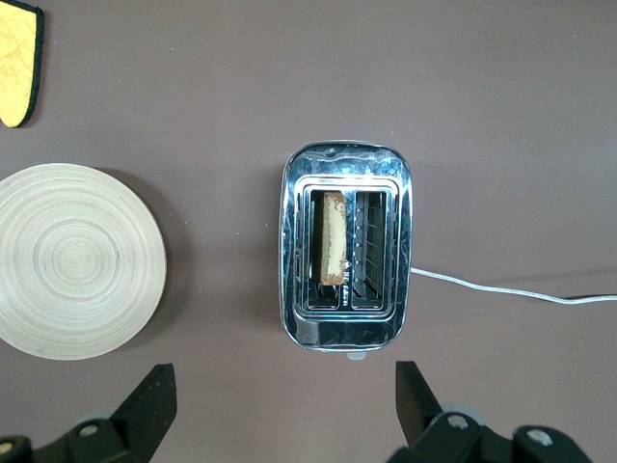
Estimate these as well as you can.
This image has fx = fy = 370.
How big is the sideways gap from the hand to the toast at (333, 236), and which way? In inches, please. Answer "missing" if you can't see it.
right 1.5 inches
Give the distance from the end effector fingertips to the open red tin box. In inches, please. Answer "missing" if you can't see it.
missing
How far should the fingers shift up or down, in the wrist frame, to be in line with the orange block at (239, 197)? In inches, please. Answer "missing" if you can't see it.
missing
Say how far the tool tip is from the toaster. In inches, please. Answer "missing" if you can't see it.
10.7 inches
